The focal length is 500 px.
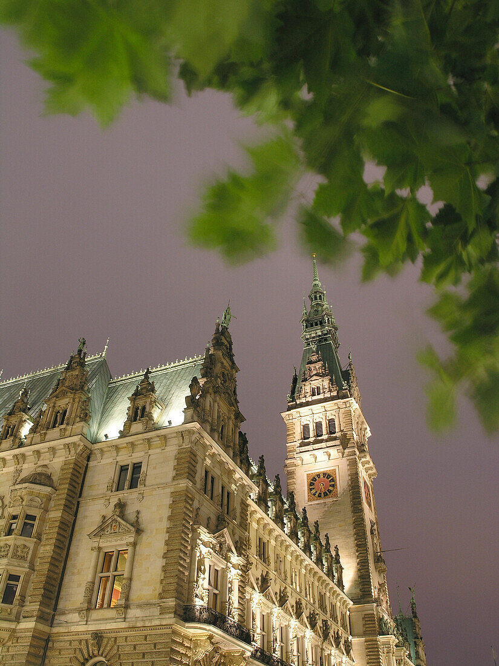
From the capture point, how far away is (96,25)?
1.70 meters

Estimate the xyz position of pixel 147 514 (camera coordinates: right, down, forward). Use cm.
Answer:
(-474, 848, 2352)

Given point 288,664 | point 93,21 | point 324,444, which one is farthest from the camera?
point 324,444

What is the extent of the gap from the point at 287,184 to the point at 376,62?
1.96ft

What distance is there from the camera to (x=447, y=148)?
1.97m

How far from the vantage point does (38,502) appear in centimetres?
2462

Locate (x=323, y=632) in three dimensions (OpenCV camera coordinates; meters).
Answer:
(5.49, 22.23, 37.47)

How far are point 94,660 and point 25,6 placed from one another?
24421 millimetres

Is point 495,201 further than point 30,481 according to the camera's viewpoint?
No

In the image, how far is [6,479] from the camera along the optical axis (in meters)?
26.7

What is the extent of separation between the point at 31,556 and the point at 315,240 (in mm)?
25666

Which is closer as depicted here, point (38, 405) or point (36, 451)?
point (36, 451)

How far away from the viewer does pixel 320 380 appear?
210 feet

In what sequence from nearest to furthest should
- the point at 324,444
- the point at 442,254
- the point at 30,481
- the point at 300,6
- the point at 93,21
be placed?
the point at 93,21, the point at 300,6, the point at 442,254, the point at 30,481, the point at 324,444

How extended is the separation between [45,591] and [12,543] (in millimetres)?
2751

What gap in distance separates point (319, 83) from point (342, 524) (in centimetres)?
5516

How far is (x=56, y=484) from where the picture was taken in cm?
2556

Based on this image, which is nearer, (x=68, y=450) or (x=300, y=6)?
(x=300, y=6)

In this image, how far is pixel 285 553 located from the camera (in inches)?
1421

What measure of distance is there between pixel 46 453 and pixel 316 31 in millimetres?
28182

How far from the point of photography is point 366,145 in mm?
2139

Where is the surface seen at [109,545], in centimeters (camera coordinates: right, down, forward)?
(-648, 984, 2339)

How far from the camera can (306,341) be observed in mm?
75188
